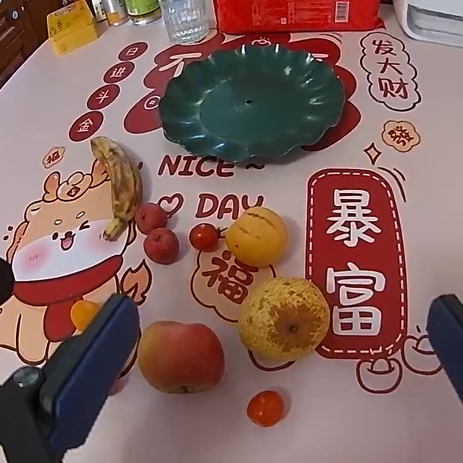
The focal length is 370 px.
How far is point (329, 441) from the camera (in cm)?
25.0
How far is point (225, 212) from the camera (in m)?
0.391
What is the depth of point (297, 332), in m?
0.267
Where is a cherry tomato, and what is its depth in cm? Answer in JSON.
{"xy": [206, 237], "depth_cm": 34.9}
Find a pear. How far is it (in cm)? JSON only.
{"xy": [283, 318], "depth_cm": 26.3}
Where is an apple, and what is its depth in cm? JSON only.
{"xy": [181, 356], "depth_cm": 24.1}
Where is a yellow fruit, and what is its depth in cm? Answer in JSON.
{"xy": [256, 236], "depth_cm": 31.5}
